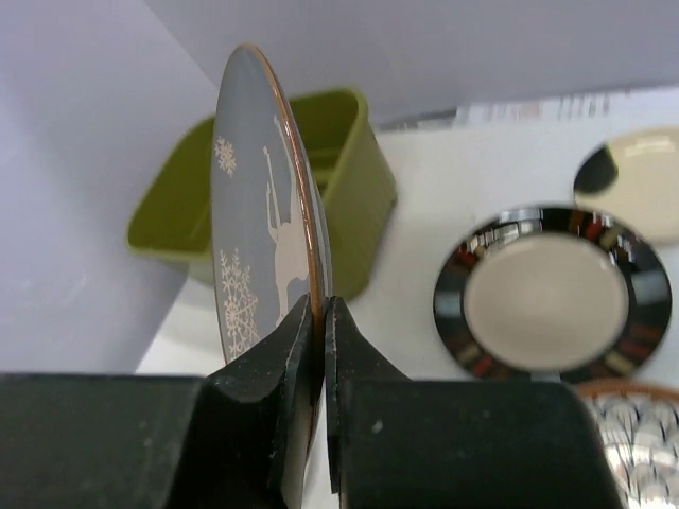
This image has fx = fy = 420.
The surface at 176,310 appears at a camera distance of 29.7 inches.
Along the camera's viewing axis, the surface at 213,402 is 1.5 inches out.
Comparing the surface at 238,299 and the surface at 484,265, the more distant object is the surface at 484,265.
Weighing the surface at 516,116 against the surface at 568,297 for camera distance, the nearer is the surface at 568,297.
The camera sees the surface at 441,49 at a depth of 23.6 inches.
